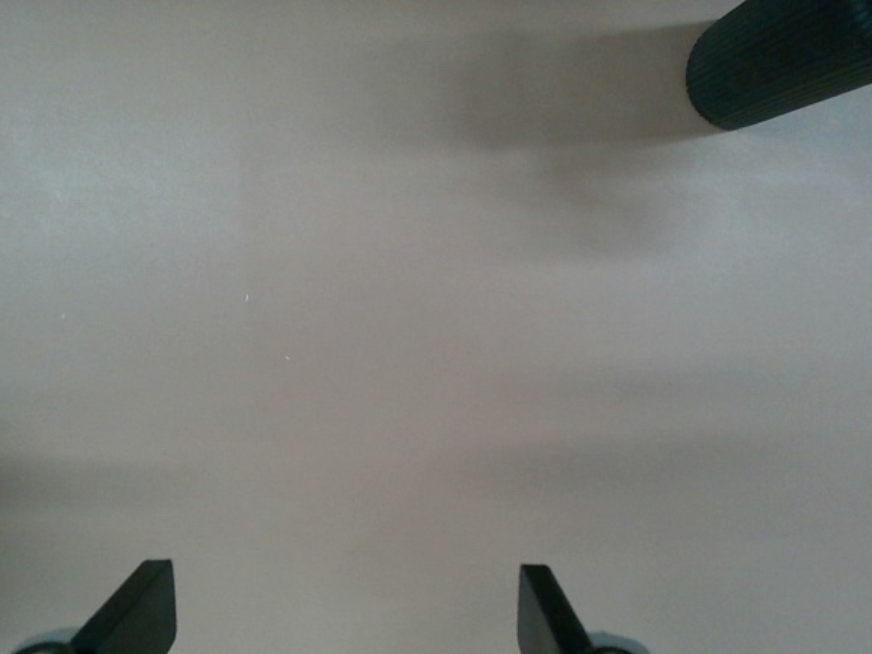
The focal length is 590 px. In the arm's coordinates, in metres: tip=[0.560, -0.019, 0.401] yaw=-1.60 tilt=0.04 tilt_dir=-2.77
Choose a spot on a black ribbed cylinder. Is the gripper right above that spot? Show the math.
Black ribbed cylinder: at (775, 56)
Going straight down, the gripper lands at: (368, 363)
Offset right in the image ≈ 0.281 m
Offset up in the image ≈ 0.225 m
Image right, in the arm's axes = (cos(yaw), sin(yaw)) = (cos(-1.60), sin(-1.60)) = (-0.029, -1.000)
Image up, in the arm's axes = (-sin(yaw), cos(yaw)) = (1.000, -0.029)
Move = offset right × image right + offset up × image up = 0.281 × (-0.029, -1.000) + 0.225 × (1.000, -0.029) = (0.217, -0.288) m
New position = tip + move = (0.560, -0.019) + (0.217, -0.288) = (0.777, -0.307) m
Distance to move = √(0.217² + (-0.288)²) = 0.361 m
Lined up (within 0.02 m)? 0.361 ≥ 0.02, so no
